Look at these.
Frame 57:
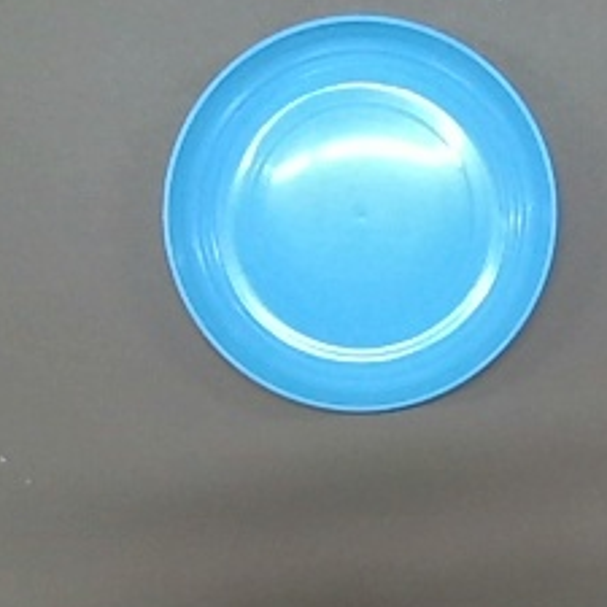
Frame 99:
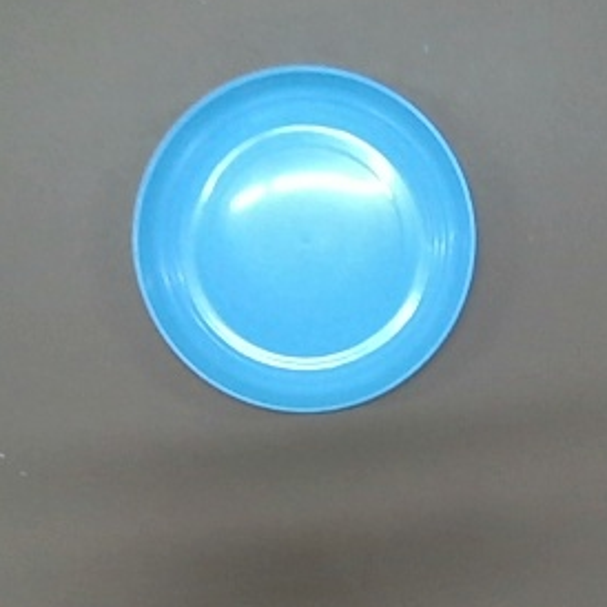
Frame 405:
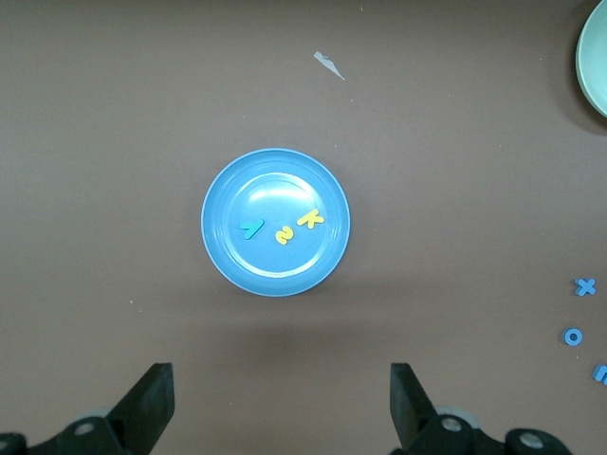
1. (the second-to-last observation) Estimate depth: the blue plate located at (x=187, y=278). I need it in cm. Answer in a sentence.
The distance from the camera to the blue plate located at (x=187, y=278) comes out to 51.0 cm.
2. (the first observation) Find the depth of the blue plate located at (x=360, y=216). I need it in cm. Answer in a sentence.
The depth of the blue plate located at (x=360, y=216) is 54.1 cm.
